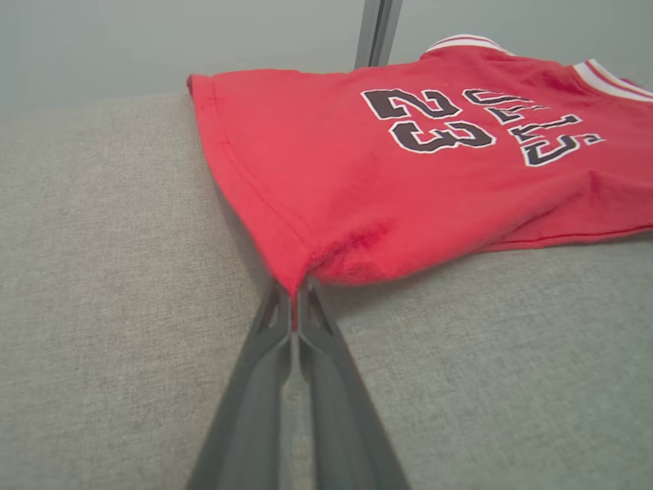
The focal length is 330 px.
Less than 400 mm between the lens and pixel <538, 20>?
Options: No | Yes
No
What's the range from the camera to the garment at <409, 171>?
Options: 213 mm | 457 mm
213 mm
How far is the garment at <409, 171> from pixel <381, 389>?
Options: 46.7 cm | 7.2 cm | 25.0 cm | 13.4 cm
13.4 cm
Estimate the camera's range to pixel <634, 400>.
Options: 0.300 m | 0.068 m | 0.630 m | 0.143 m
0.143 m
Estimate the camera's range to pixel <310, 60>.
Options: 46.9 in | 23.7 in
23.7 in
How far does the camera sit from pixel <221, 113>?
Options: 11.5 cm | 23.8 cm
23.8 cm
